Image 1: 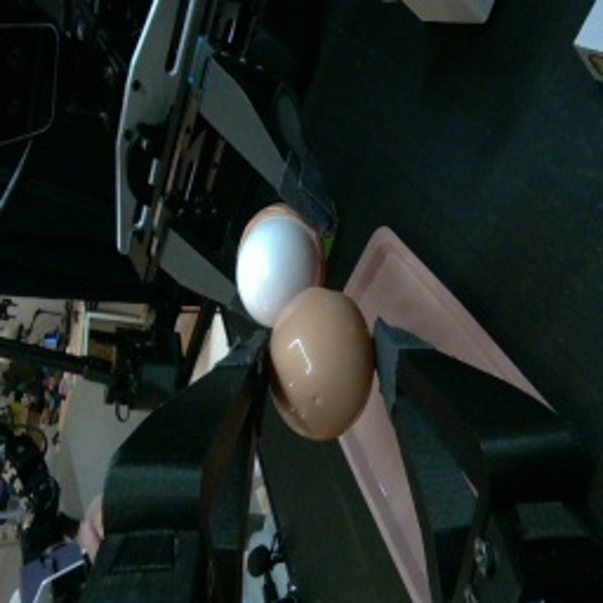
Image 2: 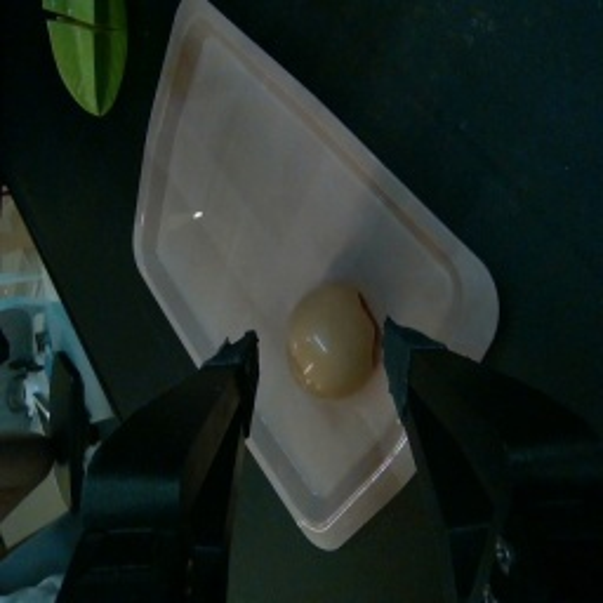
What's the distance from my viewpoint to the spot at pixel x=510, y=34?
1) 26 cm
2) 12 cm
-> 2
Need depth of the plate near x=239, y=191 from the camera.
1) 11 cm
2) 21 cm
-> 2
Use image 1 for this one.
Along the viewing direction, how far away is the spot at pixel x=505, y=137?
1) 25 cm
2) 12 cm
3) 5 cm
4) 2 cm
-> 1
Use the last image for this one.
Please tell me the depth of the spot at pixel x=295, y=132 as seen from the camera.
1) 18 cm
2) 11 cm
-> 1
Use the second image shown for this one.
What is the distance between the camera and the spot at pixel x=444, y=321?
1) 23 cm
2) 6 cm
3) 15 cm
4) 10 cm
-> 3
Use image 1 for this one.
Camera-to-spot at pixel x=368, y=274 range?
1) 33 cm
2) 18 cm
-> 1
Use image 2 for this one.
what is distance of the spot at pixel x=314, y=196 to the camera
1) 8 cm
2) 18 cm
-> 2
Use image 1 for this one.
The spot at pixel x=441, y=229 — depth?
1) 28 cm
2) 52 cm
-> 1
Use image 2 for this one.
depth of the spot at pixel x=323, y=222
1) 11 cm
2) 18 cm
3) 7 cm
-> 2
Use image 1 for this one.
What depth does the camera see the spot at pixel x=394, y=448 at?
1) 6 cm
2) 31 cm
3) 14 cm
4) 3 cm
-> 2
